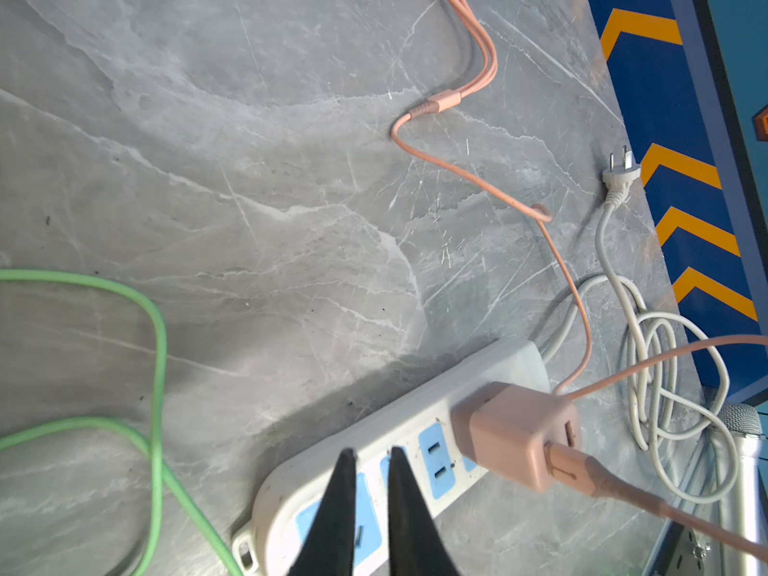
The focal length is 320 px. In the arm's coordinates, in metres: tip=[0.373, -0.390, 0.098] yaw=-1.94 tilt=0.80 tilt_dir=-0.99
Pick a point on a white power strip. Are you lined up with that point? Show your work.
White power strip: pixel (411, 423)
Where the gripper would land if it went straight down: (294, 410)
Offset right in the image ≈ 0.052 m
Offset up in the image ≈ -0.006 m
Image right, in the arm's axes = (cos(yaw), sin(yaw)) = (cos(-1.94), sin(-1.94)) = (-0.361, -0.933)
Image up, in the arm's axes = (-sin(yaw), cos(yaw)) = (0.933, -0.361)
Move = offset right × image right + offset up × image up = 0.052 × (-0.361, -0.933) + (-0.006) × (0.933, -0.361) = (-0.024, -0.046) m
Goal = tip + move = (0.373, -0.390) + (-0.024, -0.046) = (0.349, -0.436) m
Distance to move = √((-0.024)² + (-0.046)²) = 0.052 m
Lined up (within 0.02 m)? 0.052 ≥ 0.02, so no
